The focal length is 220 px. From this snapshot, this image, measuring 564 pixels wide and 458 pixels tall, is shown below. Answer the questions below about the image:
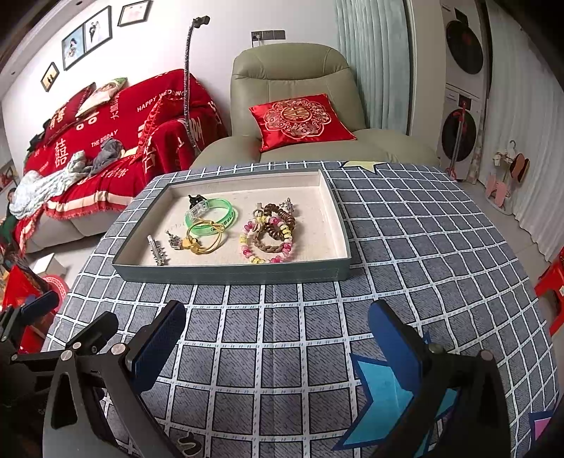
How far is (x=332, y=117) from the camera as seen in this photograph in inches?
34.47

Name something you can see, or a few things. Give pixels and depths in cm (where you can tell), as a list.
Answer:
- checked worktop (405,247): 24.9 cm
- black clip (195,200): 33.8 cm
- tray (233,275): 21.8 cm
- brown coil bracelet (282,215)
- small silver charm (173,241): 28.1 cm

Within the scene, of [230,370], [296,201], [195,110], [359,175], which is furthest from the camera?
[195,110]

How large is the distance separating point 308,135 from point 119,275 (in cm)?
83.3

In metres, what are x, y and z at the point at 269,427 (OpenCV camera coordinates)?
(-0.005, 0.145, 0.122)

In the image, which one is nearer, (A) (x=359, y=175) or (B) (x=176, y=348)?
(B) (x=176, y=348)

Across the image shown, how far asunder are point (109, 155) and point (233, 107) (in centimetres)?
91.6

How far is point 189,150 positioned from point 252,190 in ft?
2.06

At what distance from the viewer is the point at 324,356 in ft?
0.54

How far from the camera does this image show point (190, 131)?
2.630 feet

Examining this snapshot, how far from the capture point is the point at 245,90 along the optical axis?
1.01 m

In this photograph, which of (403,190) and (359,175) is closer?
(403,190)

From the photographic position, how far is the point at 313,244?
26.5cm

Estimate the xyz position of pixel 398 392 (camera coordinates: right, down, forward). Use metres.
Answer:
(0.104, 0.128, 0.127)

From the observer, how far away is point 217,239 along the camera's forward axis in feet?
0.90

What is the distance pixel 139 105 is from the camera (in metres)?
1.11

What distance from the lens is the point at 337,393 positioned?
139mm
